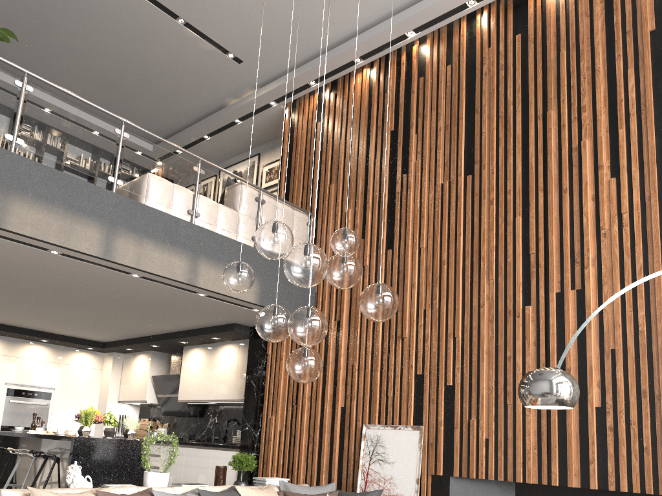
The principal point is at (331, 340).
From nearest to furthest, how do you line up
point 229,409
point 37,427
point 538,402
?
1. point 538,402
2. point 37,427
3. point 229,409

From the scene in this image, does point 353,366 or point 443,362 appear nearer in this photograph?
point 443,362

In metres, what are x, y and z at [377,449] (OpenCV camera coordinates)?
(0.47, 1.11, 5.69)

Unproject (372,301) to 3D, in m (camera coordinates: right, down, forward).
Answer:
(0.24, -0.22, 3.30)

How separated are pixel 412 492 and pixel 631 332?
7.74 feet

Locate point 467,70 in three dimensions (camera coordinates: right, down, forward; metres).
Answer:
(1.41, -2.80, 5.88)

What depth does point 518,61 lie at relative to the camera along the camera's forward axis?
216 inches

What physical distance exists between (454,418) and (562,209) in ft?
6.85

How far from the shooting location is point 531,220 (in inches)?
200

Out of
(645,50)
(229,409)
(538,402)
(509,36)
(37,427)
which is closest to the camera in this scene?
(538,402)

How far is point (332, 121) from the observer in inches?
279

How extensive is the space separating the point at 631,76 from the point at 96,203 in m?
4.59

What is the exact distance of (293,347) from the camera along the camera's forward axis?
6.81m

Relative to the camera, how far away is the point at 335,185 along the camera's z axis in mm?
6849

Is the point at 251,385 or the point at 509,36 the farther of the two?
the point at 251,385

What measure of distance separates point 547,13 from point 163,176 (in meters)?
3.95

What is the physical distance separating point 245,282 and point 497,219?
3.03 m

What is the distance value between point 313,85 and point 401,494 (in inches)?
205

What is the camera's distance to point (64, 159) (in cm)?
464

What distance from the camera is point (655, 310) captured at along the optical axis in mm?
4310

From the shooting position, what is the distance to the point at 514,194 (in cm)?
527

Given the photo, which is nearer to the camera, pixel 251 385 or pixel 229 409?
pixel 251 385

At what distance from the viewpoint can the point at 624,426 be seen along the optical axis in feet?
14.1
